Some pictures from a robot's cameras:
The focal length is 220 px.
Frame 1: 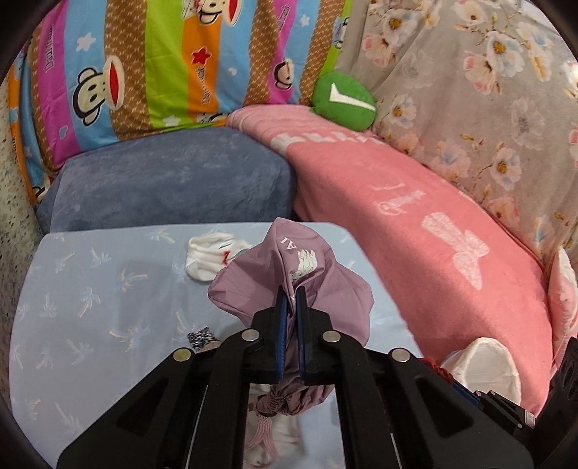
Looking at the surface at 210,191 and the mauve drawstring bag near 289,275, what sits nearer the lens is the mauve drawstring bag near 289,275.
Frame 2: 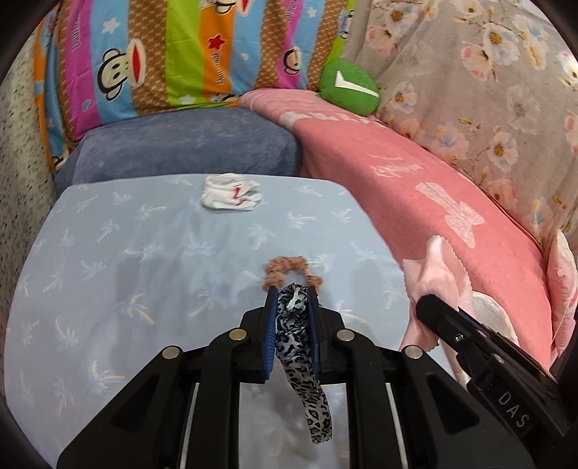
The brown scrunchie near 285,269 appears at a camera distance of 28.5 cm.
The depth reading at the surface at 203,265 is 26.8 cm.
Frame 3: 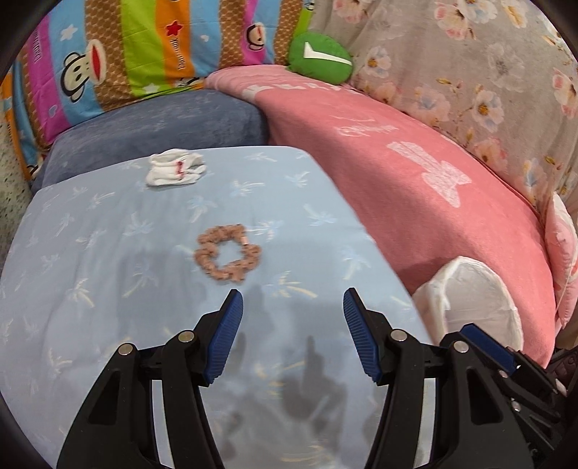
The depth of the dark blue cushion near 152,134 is 44.1 cm.
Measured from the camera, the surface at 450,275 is 26.6 cm away.
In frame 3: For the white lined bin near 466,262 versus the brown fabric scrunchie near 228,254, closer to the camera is the brown fabric scrunchie.
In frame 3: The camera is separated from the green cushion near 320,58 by 85.1 cm.
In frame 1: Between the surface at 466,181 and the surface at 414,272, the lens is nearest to the surface at 414,272.
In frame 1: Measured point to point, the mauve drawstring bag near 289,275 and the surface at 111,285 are 29.0 cm apart.
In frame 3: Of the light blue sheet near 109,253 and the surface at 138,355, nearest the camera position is the surface at 138,355.
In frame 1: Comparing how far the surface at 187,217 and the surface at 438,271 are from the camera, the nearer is the surface at 438,271.
